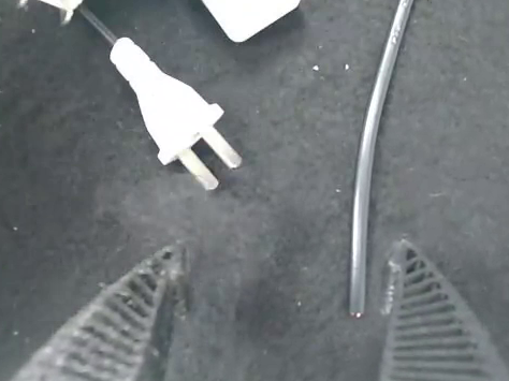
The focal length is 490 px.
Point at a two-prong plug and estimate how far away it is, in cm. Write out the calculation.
Position in the image: (176, 118)
Edges: (145, 124), (201, 97)
Apparent size = sqrt((201 - 145)^2 + (124 - 97)^2) = 62 px
Actual size: about 2.0 cm
Depth = focal length * actual size / apparent size = 490 * 2.0 / 62 = 15.8 cm
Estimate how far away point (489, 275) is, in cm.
15.6
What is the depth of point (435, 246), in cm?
15.7
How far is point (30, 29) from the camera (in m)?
0.165
